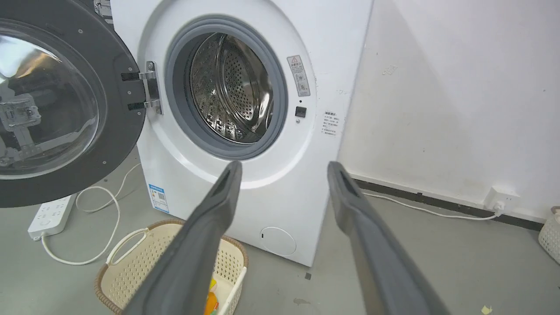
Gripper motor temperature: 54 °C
How distant is the narrow grey warning label at (299, 75) from pixel (89, 177) (m)? Digits only. Answer: 0.571
Say the depth of pixel (44, 259). Give it in m. Digits only. Answer: 0.604
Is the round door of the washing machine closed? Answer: No, it's open.
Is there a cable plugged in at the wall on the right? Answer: Yes, a white one.
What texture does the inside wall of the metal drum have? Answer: Perforated with small holes.
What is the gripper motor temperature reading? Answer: The gripper motor temperature is 54 °C.
I want to know how far the blue-and-white sticker at (159, 197) is from the washing machine at (306, 34). Give it in m. Digits only. Answer: 0.701
